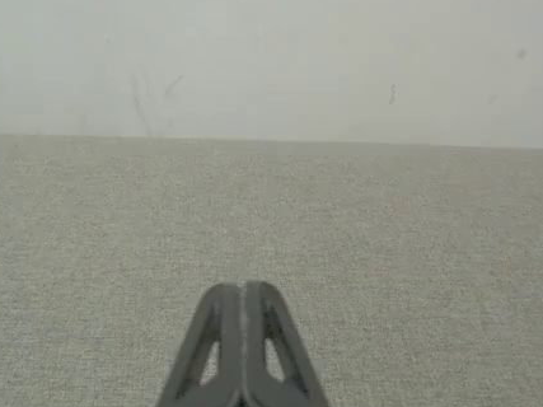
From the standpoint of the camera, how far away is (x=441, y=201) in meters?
0.40

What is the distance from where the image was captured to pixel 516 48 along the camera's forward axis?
25.04 inches

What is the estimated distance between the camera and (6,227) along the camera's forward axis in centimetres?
36.7

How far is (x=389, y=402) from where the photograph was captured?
9.99 inches

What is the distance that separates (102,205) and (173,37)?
0.28 metres

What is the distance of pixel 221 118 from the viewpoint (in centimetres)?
66.4

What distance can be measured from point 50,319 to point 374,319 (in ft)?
0.50

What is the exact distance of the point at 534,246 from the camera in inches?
13.95

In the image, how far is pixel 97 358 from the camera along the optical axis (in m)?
0.27

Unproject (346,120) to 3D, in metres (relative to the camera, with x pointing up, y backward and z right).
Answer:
(0.088, -0.670, 0.078)

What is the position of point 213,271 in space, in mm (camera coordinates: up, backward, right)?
(-35, -325, -31)

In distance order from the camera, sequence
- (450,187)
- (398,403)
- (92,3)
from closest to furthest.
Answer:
1. (398,403)
2. (450,187)
3. (92,3)

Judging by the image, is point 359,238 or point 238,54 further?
point 238,54

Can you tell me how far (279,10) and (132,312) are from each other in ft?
1.30

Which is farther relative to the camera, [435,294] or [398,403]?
[435,294]

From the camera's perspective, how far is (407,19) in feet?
2.02

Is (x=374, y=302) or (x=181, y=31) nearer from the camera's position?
(x=374, y=302)

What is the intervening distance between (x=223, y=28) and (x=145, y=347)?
0.41 metres

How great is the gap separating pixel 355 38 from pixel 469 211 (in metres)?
0.29

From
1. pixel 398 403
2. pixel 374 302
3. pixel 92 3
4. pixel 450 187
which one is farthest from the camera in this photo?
pixel 92 3

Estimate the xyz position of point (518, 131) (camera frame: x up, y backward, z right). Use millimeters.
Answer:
(78, -685, 267)

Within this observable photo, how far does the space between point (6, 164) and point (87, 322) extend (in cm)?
21.4

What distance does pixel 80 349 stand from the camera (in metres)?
0.28
